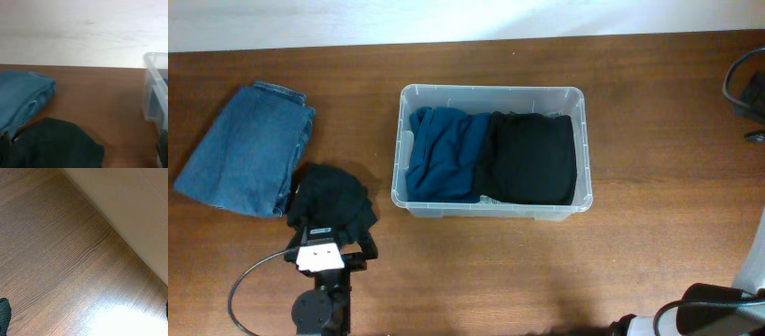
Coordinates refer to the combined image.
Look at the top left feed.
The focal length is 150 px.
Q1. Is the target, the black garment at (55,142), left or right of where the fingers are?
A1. Left.

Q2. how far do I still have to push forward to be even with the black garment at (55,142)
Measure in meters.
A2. Approximately 0.111 m.

